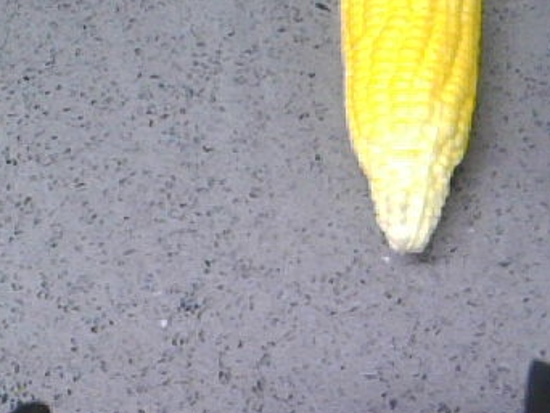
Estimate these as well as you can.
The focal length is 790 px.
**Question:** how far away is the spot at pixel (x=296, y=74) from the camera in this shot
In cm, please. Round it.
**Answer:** 30cm

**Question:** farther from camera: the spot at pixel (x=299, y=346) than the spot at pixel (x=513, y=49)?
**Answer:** no

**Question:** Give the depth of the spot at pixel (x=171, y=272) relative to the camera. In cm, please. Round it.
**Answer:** 27cm

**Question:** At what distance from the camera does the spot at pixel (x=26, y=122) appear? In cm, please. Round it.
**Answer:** 30cm

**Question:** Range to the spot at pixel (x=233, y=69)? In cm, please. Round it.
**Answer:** 31cm

